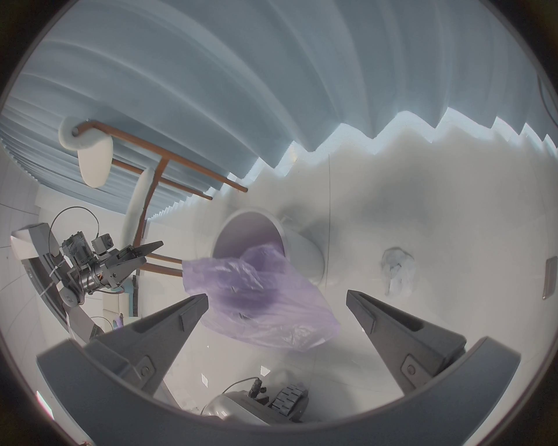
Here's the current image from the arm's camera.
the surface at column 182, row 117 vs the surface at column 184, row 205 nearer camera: the surface at column 182, row 117
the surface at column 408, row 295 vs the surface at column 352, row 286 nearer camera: the surface at column 408, row 295
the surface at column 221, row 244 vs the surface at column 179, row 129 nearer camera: the surface at column 221, row 244
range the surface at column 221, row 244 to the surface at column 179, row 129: 0.451 m
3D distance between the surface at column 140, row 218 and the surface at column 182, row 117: 0.368 m
